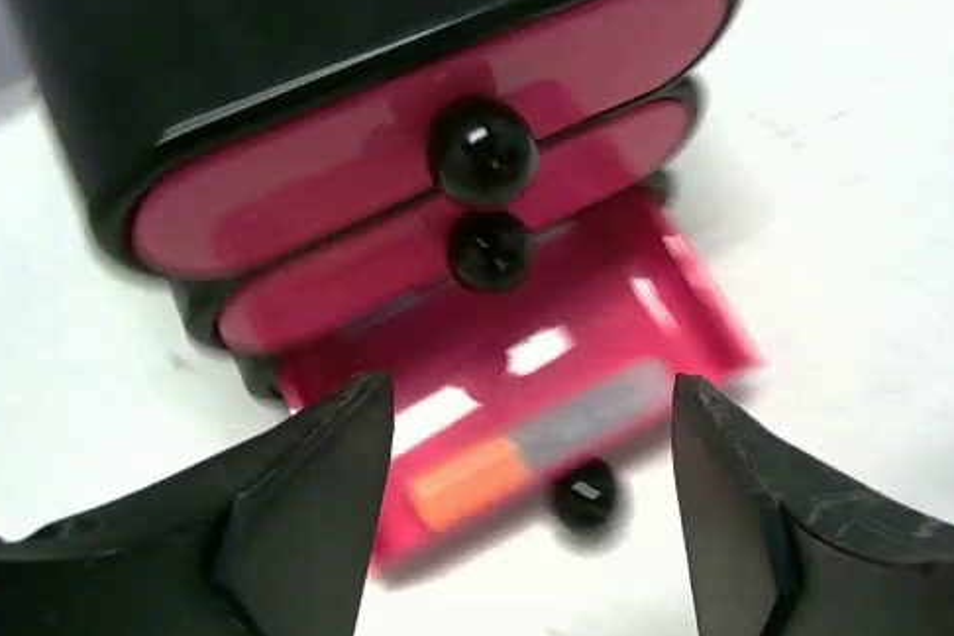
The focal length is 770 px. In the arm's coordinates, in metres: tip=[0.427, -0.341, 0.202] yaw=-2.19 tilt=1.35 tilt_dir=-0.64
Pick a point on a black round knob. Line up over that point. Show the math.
Black round knob: pixel (481, 154)
Spot straight below the gripper: (508, 546)
Error right in the image: about -0.013 m
Error up in the image: about 0.078 m
Image right, in the arm's axes = (cos(yaw), sin(yaw)) = (cos(-2.19), sin(-2.19)) = (-0.580, -0.814)
Image up, in the arm's axes = (-sin(yaw), cos(yaw)) = (0.814, -0.580)
Move = error right * image right + error up * image up = -0.013 * (-0.580, -0.814) + 0.078 * (0.814, -0.580) = (0.071, -0.035) m
Goal = tip + move = (0.427, -0.341) + (0.071, -0.035) = (0.498, -0.376) m
Length of the move = sqrt(0.071^2 + (-0.035)^2) = 0.079 m
Lined up to begin with (within 0.02 m)? 0.079 >= 0.02, so no
